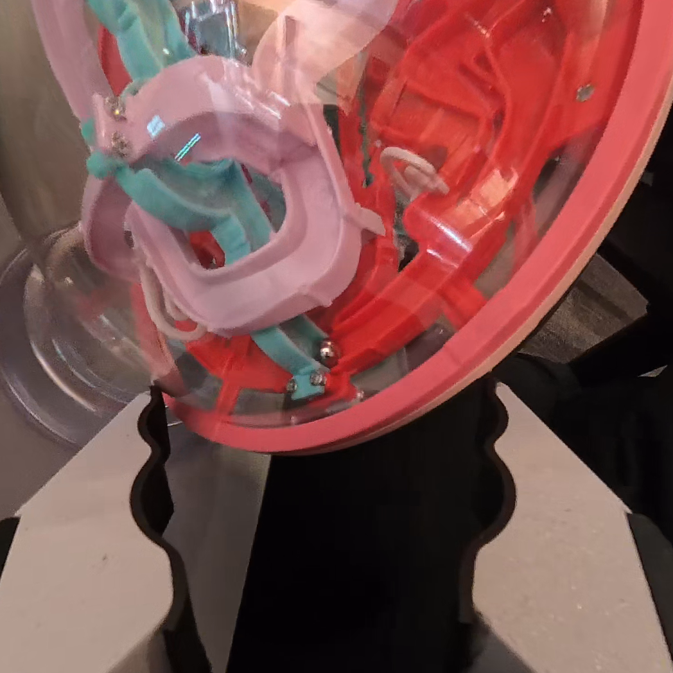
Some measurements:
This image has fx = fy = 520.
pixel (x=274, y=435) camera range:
11 cm
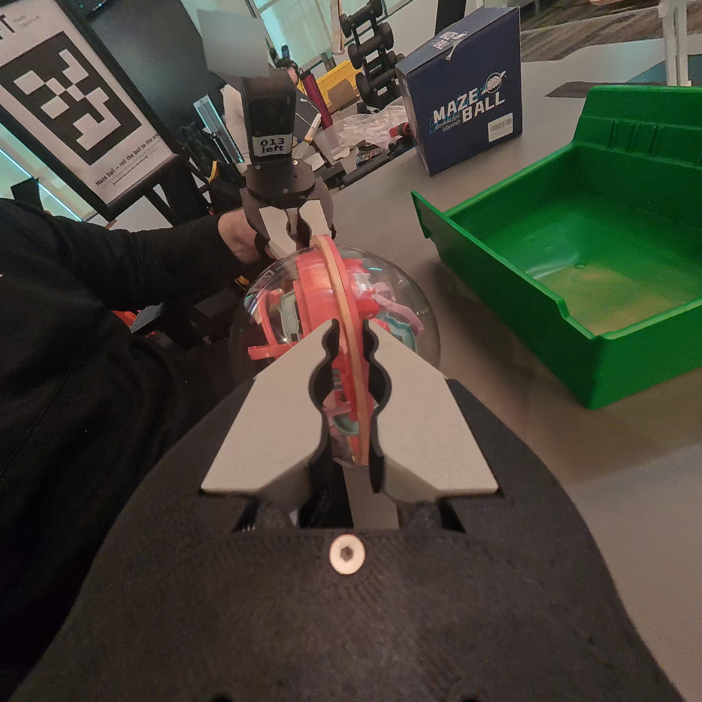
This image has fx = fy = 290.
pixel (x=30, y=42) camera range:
50 cm
